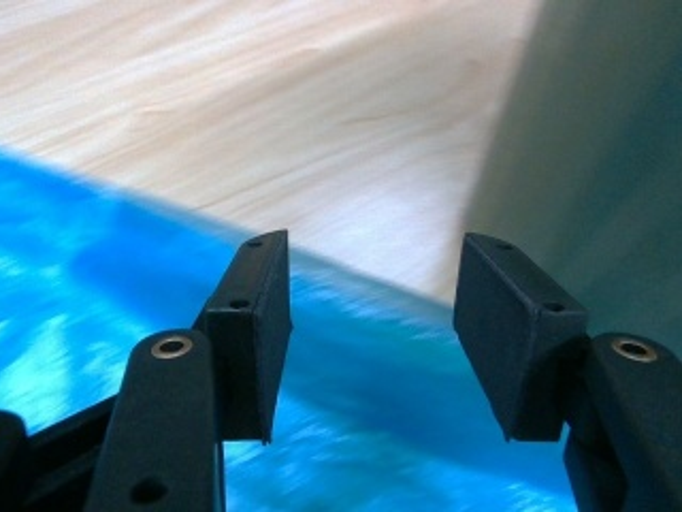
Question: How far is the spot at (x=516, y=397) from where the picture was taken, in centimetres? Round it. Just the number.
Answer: 8

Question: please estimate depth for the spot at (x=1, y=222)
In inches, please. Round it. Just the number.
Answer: 7

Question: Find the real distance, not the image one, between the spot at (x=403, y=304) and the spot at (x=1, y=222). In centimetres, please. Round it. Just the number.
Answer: 17

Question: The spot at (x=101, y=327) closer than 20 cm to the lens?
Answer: yes

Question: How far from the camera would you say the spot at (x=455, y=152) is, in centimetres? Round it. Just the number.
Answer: 23

